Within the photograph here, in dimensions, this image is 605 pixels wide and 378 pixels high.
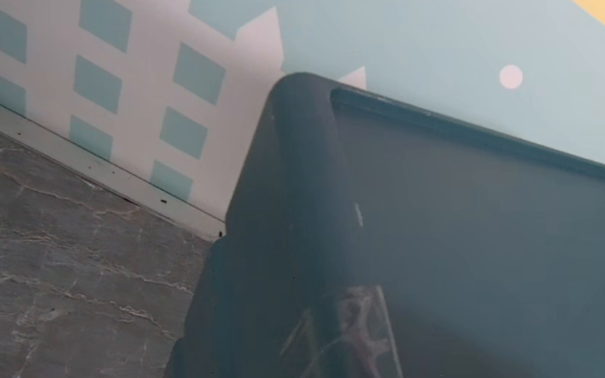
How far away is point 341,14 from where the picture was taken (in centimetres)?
30.3

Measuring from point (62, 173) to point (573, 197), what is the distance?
0.339m

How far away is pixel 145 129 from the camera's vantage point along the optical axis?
0.405 meters

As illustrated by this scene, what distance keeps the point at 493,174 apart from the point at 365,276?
3.35 inches

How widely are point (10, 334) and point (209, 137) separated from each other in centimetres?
15.8

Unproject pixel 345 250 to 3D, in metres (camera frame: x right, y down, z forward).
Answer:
(0.010, 0.013, 0.115)

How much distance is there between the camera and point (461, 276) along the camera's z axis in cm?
12.9

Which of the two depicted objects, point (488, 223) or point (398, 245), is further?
point (488, 223)

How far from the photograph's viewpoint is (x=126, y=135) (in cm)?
41.5

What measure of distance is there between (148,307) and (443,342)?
27.2 centimetres

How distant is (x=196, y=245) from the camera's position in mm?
389

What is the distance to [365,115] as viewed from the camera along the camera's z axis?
16.4 cm

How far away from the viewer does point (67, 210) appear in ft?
1.245

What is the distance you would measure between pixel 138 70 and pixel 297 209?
0.277m

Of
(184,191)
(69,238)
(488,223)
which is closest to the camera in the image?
(488,223)

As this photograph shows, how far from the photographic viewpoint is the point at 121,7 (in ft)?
1.159

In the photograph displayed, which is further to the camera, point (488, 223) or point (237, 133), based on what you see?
point (237, 133)

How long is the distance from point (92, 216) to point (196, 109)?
94mm

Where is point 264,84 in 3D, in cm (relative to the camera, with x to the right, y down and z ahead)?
(-2.0, -6.3, 35.0)

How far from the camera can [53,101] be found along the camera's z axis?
0.416m

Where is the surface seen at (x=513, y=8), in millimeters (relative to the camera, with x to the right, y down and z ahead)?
(118, -97, 263)

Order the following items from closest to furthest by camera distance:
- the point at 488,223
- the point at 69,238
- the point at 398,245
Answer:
the point at 398,245
the point at 488,223
the point at 69,238
